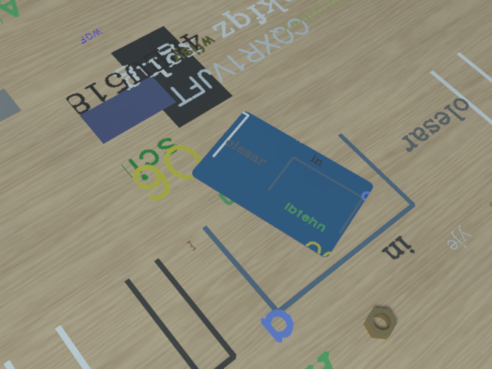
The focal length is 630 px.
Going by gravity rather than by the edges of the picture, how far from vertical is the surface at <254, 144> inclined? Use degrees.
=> 90°
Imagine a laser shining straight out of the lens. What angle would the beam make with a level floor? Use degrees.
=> 59°
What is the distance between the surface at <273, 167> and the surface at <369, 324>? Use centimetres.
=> 9.9cm
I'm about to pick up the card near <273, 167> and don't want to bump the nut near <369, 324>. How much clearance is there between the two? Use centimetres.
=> 3.5cm
